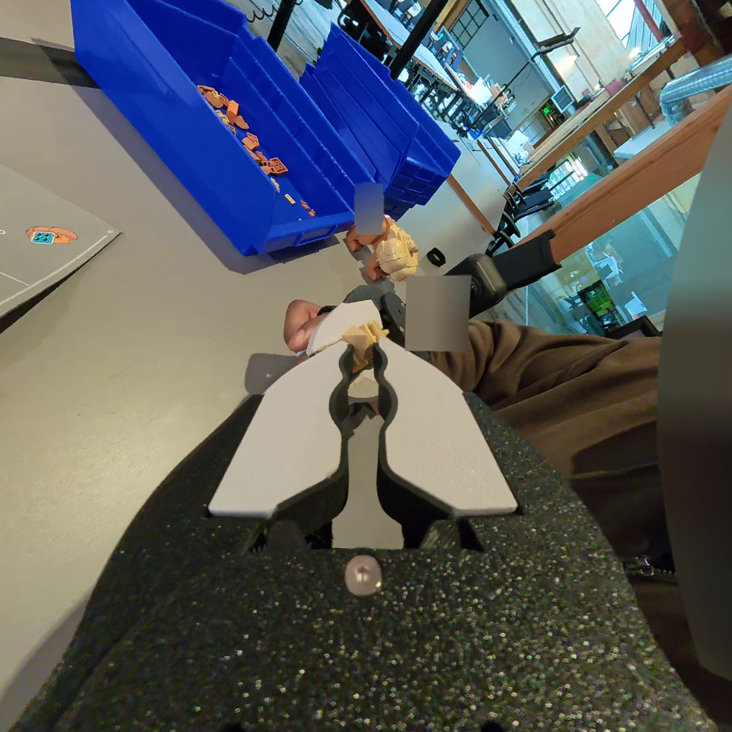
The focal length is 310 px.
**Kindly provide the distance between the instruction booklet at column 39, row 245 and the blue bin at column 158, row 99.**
18.6cm

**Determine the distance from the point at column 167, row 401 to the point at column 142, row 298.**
9.6cm

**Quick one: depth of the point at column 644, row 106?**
477.4cm

